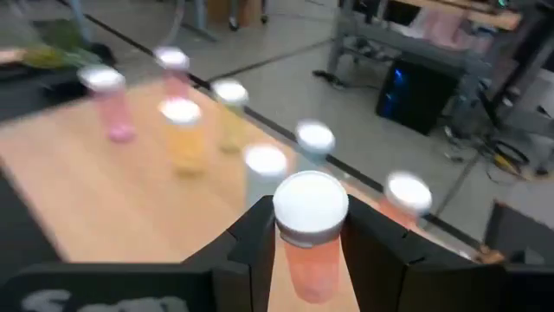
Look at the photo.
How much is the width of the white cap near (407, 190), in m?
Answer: roughly 0.031 m
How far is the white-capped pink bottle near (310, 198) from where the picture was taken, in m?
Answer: It's 0.093 m away.
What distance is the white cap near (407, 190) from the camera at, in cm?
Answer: Its depth is about 17.9 cm.
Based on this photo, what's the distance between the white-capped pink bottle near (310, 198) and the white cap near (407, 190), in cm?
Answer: The distance is about 11.3 cm.
